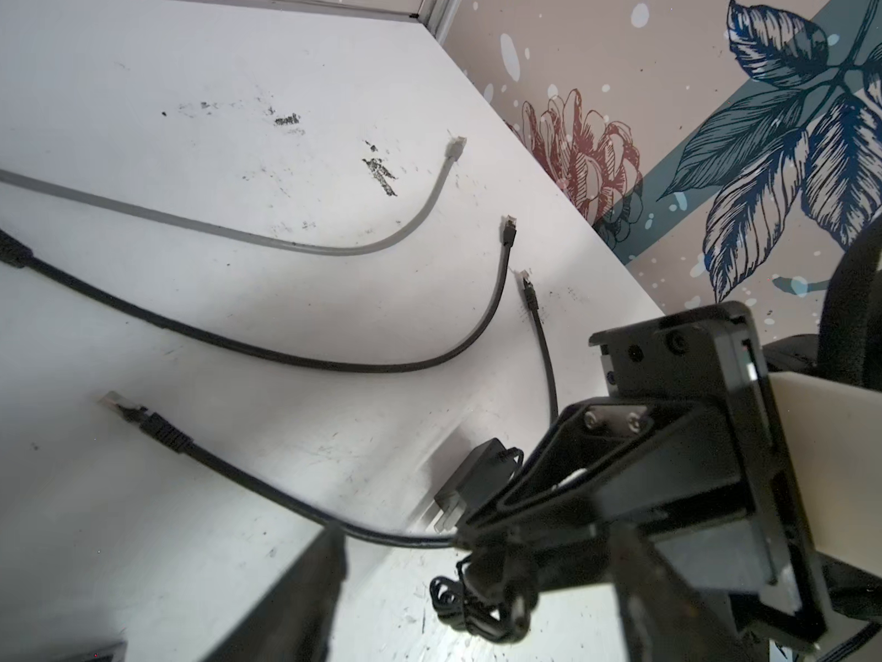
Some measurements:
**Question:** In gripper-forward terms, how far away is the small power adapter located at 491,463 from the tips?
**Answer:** Looks like 13.8 cm.

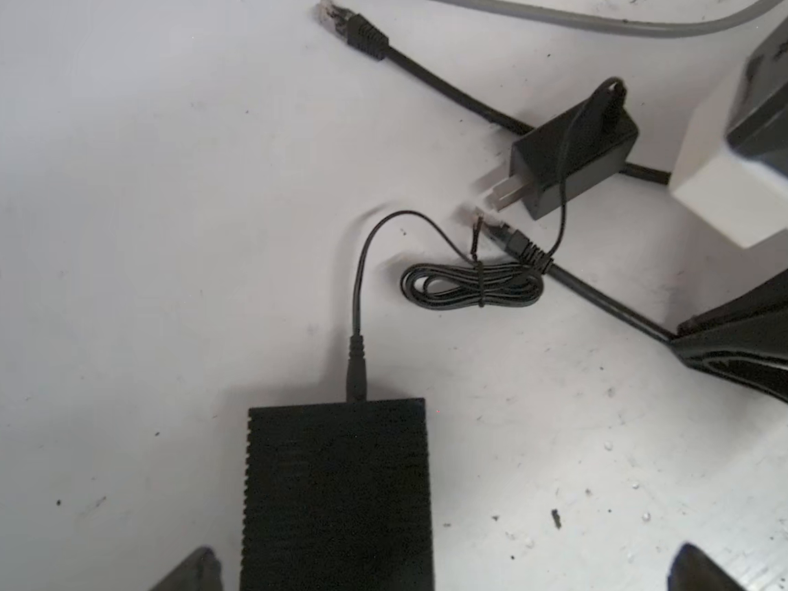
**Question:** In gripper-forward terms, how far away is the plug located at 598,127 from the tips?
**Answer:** Looks like 14.6 cm.

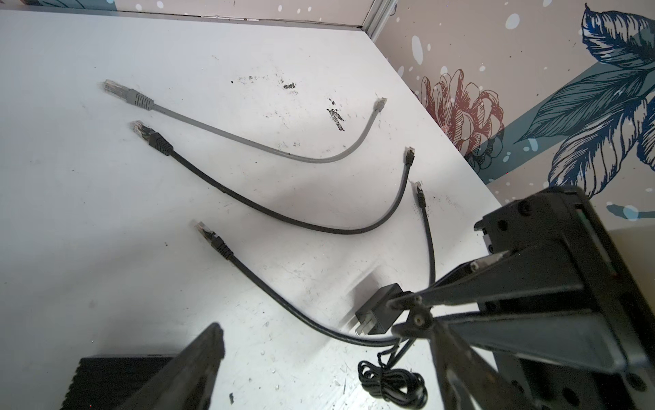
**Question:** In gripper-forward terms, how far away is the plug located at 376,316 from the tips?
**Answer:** Looks like 9.9 cm.

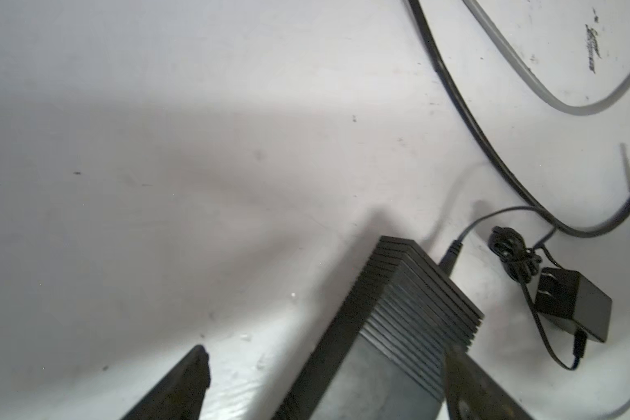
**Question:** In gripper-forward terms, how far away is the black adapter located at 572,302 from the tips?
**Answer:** Looks like 8.2 cm.

